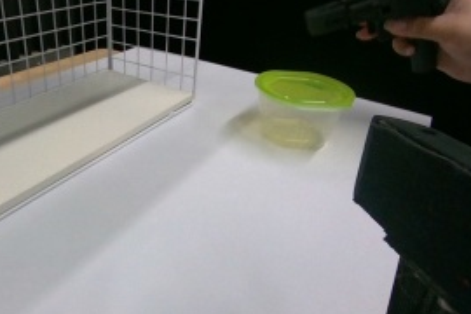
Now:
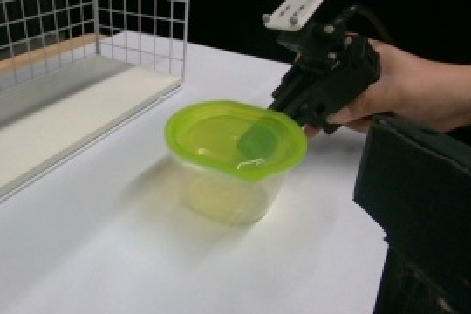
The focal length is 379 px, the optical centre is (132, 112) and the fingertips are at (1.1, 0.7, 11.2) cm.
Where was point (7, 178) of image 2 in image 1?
[20, 189]
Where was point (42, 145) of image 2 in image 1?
[55, 157]
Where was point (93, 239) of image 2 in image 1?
[105, 249]
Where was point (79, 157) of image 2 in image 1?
[90, 170]
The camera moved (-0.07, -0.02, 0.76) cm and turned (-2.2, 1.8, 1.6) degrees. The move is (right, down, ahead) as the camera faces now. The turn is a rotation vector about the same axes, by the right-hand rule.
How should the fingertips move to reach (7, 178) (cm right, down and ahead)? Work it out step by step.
Same point in image 1: (20, 189)
Lens distortion: small
With the camera's turn undone = (20, 189) rotated by (2.2, -1.8, -1.6) degrees = (10, 178)
Parallax in x = 10 - 7 = 3 px, too small to triangulate
Estimated depth ≈ 31.5 cm
Right of the camera = (x - centre x) × depth / focal length = (7 - 132) × 31.5 / 379 = -10.4 cm
Down from the camera = (y - centre y) × depth / focal length = (178 - 112) × 31.5 / 379 = 5.5 cm
From the fingertips = (right, down, depth) - fingertips = (-10.4, 5.5, 31.5) - (1.1, 0.7, 11.2) = (-11.5, 4.8, 20.3) cm
Between the fingers? no
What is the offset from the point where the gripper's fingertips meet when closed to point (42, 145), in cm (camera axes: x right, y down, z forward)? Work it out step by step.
Same point in image 1: (55, 157)
Lens distortion: small
With the camera's turn undone = (55, 157) rotated by (2.2, -1.8, -1.6) degrees = (44, 145)
Parallax in x = 44 - 42 = 2 px, too small to triangulate
Estimated depth ≈ 36.0 cm
Right of the camera = (x - centre x) × depth / focal length = (42 - 132) × 36.0 / 379 = -8.5 cm
Down from the camera = (y - centre y) × depth / focal length = (145 - 112) × 36.0 / 379 = 3.1 cm
From the fingertips = (right, down, depth) - fingertips = (-8.5, 3.1, 36.0) - (1.1, 0.7, 11.2) = (-9.6, 2.4, 24.8) cm
Between the fingers? no
